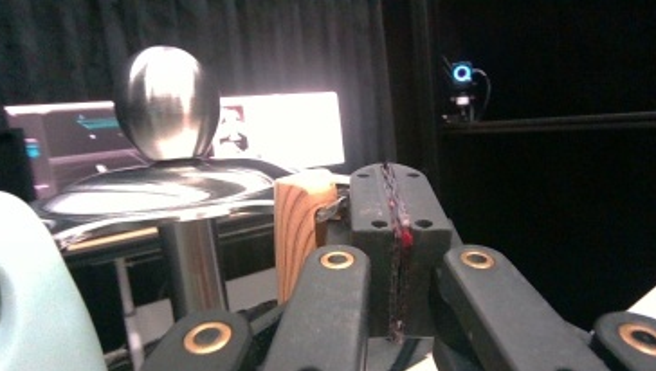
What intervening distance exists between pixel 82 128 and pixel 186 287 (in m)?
1.507

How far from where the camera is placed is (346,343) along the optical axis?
53 mm

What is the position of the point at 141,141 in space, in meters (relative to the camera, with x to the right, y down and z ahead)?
(-0.056, -0.013, 0.120)

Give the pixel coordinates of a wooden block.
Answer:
[300, 231]

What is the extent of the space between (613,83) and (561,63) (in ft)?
0.516

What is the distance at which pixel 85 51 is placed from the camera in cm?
178.7

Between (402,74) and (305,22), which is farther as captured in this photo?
(305,22)

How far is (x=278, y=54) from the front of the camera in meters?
2.224

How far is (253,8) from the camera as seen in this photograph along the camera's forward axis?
2.139 meters

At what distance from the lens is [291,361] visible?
5.1 cm

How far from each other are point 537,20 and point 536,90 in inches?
8.27

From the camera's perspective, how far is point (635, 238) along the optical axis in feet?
3.344

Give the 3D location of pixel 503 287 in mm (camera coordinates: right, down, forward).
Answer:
(29, 17, 63)

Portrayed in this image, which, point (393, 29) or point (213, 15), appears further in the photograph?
point (213, 15)

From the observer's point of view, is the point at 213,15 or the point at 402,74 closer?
the point at 402,74

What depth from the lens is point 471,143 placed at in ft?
4.566

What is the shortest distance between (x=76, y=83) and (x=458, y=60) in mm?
1624

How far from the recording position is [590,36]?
104.9 cm
